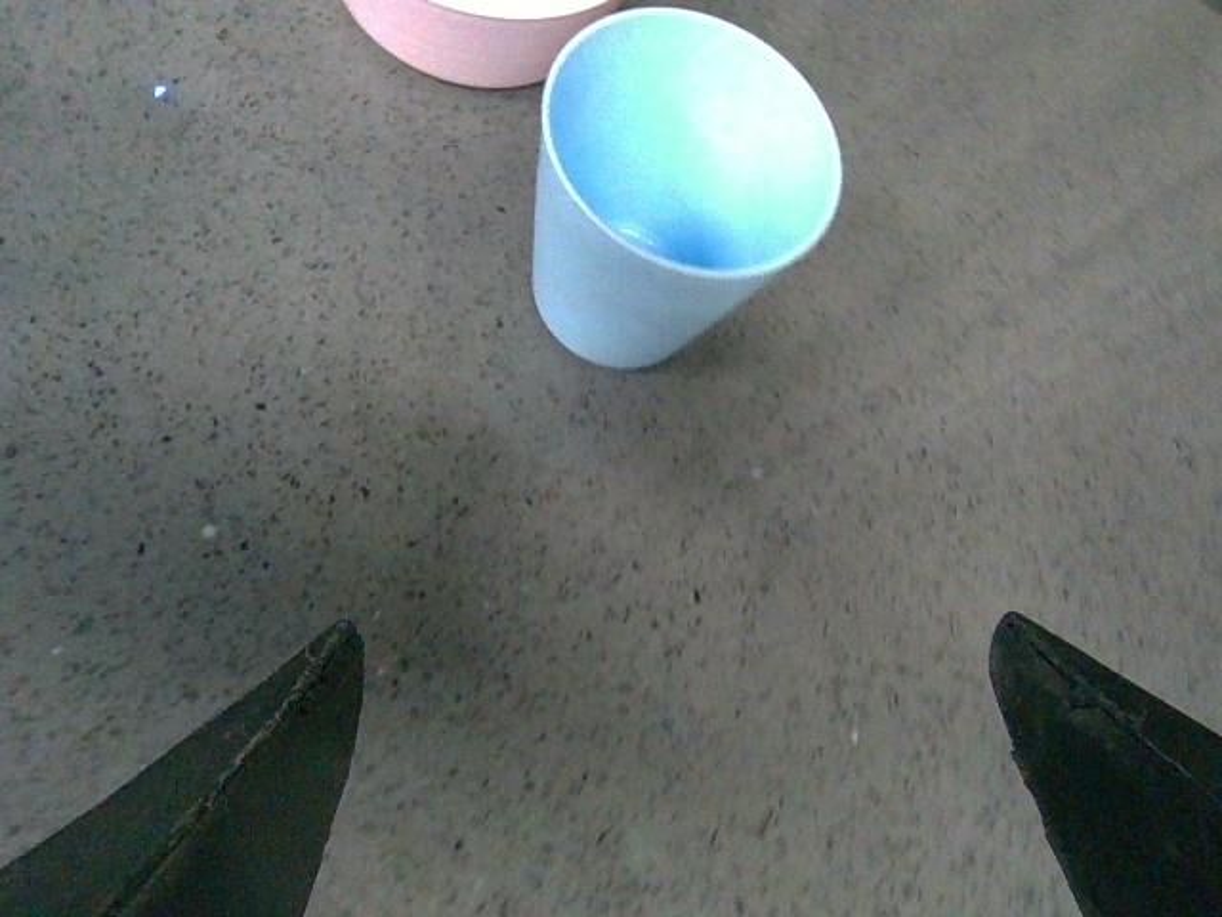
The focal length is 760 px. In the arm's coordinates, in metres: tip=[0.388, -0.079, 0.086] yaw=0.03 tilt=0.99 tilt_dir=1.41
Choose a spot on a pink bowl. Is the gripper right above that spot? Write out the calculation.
Pink bowl: pixel (472, 42)
Going straight down, the gripper lands at: (501, 733)
Gap right in the image ≈ -0.035 m
Gap up in the image ≈ 0.205 m
Image right, in the arm's axes = (cos(yaw), sin(yaw)) = (cos(0.03), sin(0.03)) = (1.000, 0.030)
Image up, in the arm's axes = (-sin(yaw), cos(yaw)) = (-0.030, 1.000)
Move = gap right × image right + gap up × image up = -0.035 × (1.000, 0.030) + 0.205 × (-0.030, 1.000) = (-0.041, 0.204) m
Goal = tip + move = (0.388, -0.079) + (-0.041, 0.204) = (0.347, 0.125) m
Length of the move = √((-0.041)² + 0.204²) = 0.208 m
Lined up (within 0.02 m)? 0.208 ≥ 0.02, so no
